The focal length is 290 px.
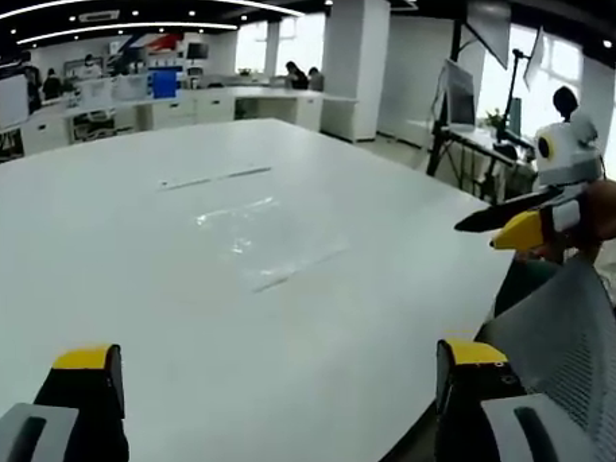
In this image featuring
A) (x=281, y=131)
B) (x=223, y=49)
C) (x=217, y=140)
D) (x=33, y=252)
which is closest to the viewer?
(x=33, y=252)

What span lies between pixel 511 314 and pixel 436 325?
102 mm

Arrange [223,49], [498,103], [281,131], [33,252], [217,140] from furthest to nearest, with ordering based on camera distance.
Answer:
1. [223,49]
2. [498,103]
3. [281,131]
4. [217,140]
5. [33,252]

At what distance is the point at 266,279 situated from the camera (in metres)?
0.362

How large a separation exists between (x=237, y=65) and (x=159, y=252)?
7249 mm

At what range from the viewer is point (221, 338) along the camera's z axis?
272 millimetres

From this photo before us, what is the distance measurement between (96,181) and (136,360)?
540 mm

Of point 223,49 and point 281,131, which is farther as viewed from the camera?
point 223,49

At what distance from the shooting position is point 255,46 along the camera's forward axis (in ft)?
18.926

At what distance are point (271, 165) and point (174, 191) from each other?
29.3cm

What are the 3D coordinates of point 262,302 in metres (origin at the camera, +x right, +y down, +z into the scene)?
(-0.053, 0.085, 0.327)

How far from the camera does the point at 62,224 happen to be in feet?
1.250

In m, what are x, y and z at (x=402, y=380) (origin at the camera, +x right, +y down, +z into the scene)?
(0.099, 0.152, 0.252)

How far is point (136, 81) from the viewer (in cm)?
189.5

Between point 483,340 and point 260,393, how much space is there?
26.5 cm

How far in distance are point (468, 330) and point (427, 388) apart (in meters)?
0.116

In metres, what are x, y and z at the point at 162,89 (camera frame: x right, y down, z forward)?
(-1.274, -1.263, 2.076)

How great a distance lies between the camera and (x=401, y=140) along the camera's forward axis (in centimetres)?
504.8

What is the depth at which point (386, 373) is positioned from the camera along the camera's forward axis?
0.850ft

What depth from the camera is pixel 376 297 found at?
1.176ft

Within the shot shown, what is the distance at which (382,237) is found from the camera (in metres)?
0.489

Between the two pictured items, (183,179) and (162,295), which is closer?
(162,295)

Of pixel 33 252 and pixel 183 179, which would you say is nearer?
pixel 33 252
